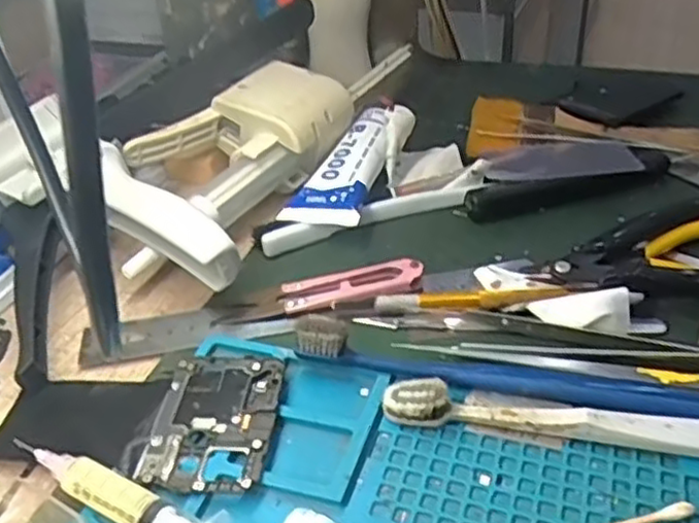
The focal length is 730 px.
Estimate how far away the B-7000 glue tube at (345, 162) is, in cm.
43.7
